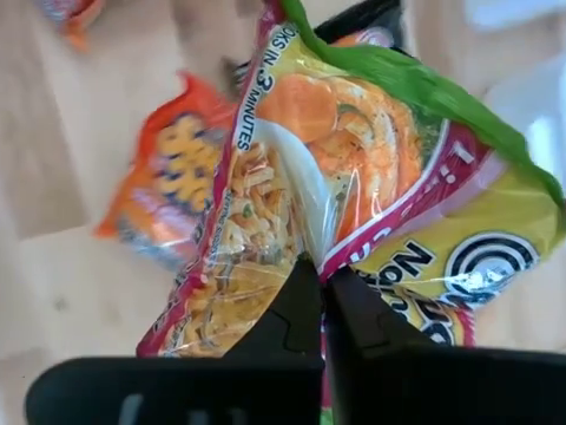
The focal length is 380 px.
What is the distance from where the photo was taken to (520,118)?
269mm

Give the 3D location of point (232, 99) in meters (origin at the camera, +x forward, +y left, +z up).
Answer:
(0.268, 0.035, 0.079)

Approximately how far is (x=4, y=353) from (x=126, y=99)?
0.19 meters

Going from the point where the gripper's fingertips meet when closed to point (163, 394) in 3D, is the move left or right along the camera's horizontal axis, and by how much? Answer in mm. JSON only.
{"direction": "left", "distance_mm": 19}

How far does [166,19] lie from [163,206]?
0.13m

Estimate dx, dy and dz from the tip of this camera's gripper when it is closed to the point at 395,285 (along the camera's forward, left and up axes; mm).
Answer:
(8, -27, -3)

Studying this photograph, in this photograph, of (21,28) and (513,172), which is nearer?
(513,172)

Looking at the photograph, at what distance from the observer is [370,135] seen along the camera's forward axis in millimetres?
105

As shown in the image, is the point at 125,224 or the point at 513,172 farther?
the point at 125,224

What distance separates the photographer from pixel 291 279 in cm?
9.2

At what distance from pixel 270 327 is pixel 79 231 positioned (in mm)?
232

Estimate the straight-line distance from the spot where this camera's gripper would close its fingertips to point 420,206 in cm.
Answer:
3.7

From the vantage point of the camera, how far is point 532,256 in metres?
0.11

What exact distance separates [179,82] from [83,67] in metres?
0.06

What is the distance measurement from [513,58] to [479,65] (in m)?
0.03

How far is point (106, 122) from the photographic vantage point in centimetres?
25.2

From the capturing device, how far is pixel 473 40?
1.002 ft

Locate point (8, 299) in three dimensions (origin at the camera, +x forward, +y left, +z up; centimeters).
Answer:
(24.8, 18.4, -5.8)

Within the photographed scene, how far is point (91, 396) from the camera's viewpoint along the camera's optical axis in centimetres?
3.5

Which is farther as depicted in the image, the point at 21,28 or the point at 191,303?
the point at 21,28

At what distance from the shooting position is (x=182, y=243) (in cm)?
22.5

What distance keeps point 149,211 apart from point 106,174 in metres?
0.06

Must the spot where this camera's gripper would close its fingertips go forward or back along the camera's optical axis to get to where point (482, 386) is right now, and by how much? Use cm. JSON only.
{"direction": "back", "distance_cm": 7.4}

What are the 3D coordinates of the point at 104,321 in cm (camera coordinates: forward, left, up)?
(26.4, 12.6, -7.7)

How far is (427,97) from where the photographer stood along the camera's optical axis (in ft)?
0.35
